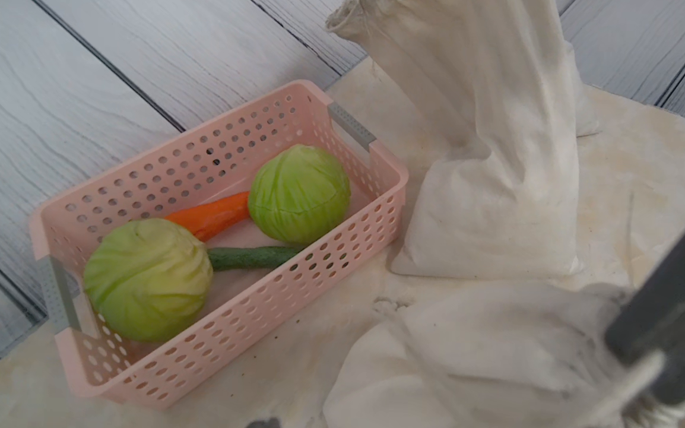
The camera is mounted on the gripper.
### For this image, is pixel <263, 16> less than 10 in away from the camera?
no

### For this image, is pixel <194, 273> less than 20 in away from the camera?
yes

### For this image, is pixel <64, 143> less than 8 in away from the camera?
no

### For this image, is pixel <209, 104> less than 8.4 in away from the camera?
no

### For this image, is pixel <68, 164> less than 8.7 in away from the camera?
no

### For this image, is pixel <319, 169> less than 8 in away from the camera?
no

